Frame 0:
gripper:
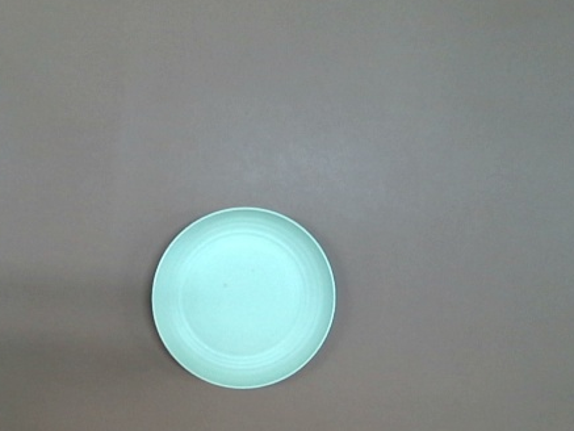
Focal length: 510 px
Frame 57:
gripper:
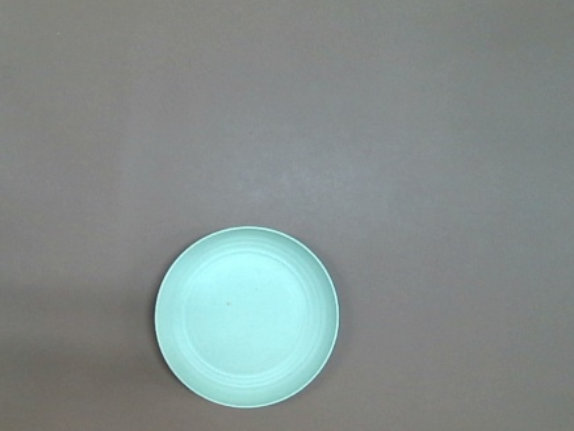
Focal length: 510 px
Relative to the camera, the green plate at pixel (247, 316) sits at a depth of 637 millimeters.
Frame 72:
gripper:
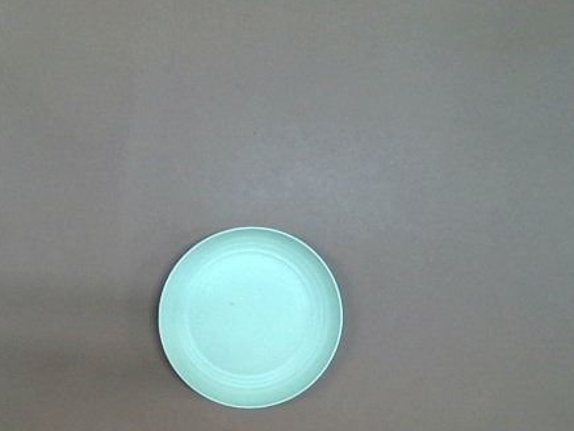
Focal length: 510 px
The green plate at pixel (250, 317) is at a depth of 636 millimeters.
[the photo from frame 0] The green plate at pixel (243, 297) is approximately 225 millimeters in width.
